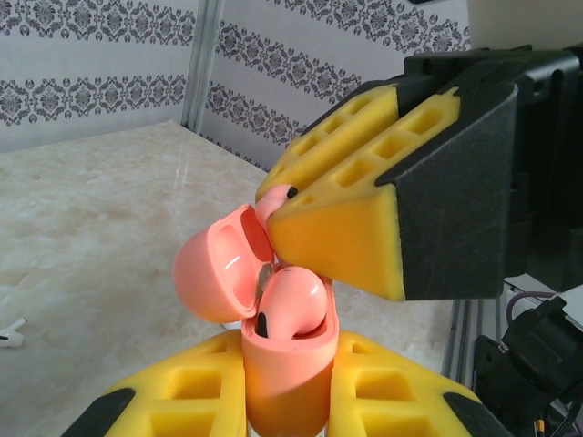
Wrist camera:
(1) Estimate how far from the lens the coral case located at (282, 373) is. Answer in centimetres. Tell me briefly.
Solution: Looks like 7.0 cm.
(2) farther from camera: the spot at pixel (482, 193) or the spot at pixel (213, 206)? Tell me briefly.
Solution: I'd go with the spot at pixel (213, 206).
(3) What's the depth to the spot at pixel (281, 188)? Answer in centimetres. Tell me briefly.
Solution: Its depth is about 11.5 cm.
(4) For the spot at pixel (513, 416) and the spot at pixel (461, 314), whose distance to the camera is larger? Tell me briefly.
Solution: Looks like the spot at pixel (461, 314).
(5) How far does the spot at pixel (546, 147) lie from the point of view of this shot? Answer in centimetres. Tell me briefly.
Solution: Its depth is about 9.7 cm.
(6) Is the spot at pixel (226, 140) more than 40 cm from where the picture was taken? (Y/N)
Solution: Y
